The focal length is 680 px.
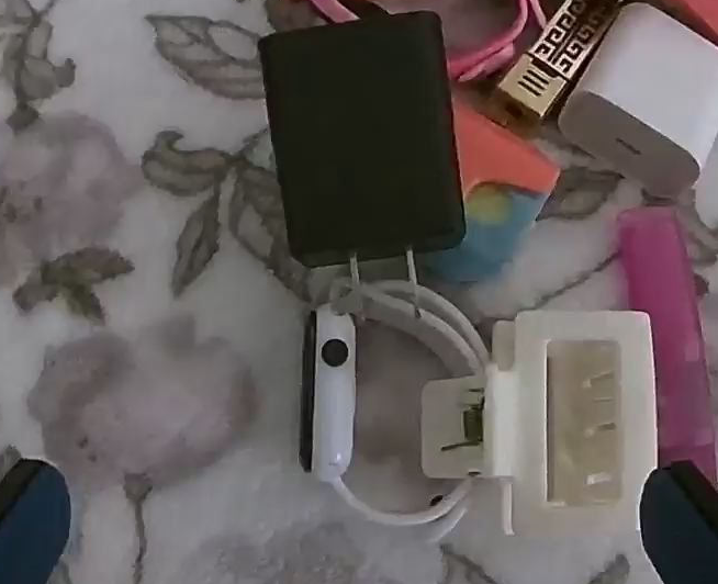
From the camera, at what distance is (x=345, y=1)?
179mm

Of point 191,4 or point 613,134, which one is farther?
point 191,4

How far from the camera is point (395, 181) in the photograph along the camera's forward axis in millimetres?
140

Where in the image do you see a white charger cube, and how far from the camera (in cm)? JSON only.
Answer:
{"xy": [646, 96], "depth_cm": 16.5}

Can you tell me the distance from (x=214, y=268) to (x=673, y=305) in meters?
0.126

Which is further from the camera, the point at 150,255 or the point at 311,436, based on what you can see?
the point at 150,255

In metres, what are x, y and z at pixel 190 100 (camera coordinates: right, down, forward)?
(-0.052, -0.059, 0.197)

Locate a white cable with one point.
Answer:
(419, 512)

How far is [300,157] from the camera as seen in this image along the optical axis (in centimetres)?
14.2

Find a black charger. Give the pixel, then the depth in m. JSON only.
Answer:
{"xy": [360, 137], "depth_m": 0.141}

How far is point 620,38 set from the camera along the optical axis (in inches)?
6.75

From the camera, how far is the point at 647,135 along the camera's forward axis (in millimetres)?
167

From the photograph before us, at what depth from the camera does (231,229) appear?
185mm

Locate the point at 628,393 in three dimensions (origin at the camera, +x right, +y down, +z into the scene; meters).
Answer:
(0.060, 0.023, 0.142)

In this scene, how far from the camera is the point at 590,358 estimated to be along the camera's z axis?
0.145m

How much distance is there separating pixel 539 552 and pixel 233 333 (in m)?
0.099

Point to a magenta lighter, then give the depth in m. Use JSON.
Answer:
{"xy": [666, 330], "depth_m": 0.167}

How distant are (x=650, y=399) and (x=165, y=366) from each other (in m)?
0.123

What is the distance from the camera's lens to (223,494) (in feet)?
0.546

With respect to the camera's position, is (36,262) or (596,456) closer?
(596,456)

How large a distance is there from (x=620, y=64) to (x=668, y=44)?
1.9 centimetres
